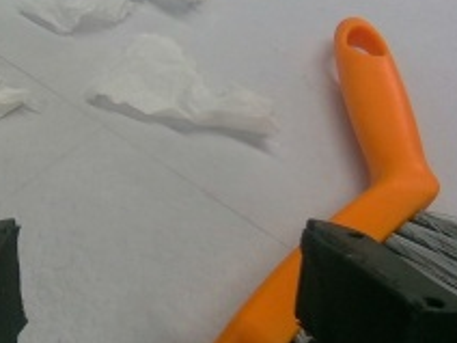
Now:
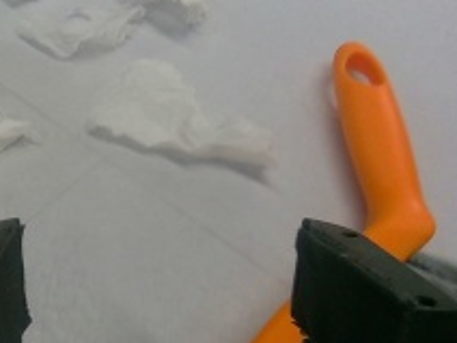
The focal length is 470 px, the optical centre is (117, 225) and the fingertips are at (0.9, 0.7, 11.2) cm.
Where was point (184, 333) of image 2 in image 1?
[183, 292]
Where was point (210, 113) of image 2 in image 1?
[210, 83]
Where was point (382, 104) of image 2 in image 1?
[384, 73]
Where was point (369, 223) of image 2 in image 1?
[372, 184]
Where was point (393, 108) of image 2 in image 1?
[395, 77]
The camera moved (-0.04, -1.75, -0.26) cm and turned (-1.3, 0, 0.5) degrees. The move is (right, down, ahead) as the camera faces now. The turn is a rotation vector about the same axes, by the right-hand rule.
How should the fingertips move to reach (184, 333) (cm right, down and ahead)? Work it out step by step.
In image 1: (183, 292)
Lens distortion: small
Without the rotation = (183, 292) rotated by (1.3, 0, -0.5) degrees = (183, 281)
Shift in y = 281 - 333 = -52 px
Pixels from centre = 281 - 225 = 56 px
Depth = (focal length × move down - pixels from centre × move ahead) / shift = (470 × (-1.75) - 56 × (-0.26)) / (-52) = (-822.5 - (-14.56)) / (-52) = -807.94 / (-52) = 15.5 cm
Right of the camera = (x - centre x) × depth / focal length = (184 - 117) × 15.5 / 470 = 2.2 cm
Down from the camera = (y - centre y) × depth / focal length = (333 - 225) × 15.5 / 470 = 3.6 cm
From the fingertips = (right, down, depth) - fingertips = (2.2, 3.6, 15.5) - (0.9, 0.7, 11.2) = (1.3, 2.9, 4.3) cm
If I closed now, would that point be between the fingertips? no
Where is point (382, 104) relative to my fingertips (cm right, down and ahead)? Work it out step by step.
In image 1: (384, 73)
Lens distortion: small
Without the rotation = (384, 73) rotated by (1.3, 0, -0.5) degrees = (385, 59)
Shift in y = 59 - 104 = -45 px
Pixels from centre = 59 - 225 = -166 px
Depth = (focal length × move down - pixels from centre × move ahead) / shift = (470 × (-1.75) - (-166) × (-0.26)) / (-45) = (-822.5 - 43.16) / (-45) = -865.66 / (-45) = 19.2 cm
Right of the camera = (x - centre x) × depth / focal length = (382 - 117) × 19.2 / 470 = 10.8 cm
Down from the camera = (y - centre y) × depth / focal length = (104 - 225) × 19.2 / 470 = -4.9 cm
From the fingertips = (right, down, depth) - fingertips = (10.8, -4.9, 19.2) - (0.9, 0.7, 11.2) = (9.9, -5.6, 8.0) cm
If I closed now, would that point be between the fingertips? no
